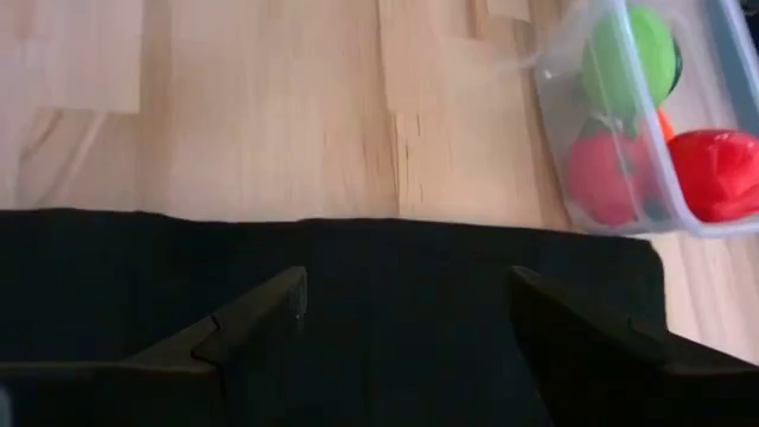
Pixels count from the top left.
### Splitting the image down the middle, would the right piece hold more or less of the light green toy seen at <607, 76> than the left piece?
more

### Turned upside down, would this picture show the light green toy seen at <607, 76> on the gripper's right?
no

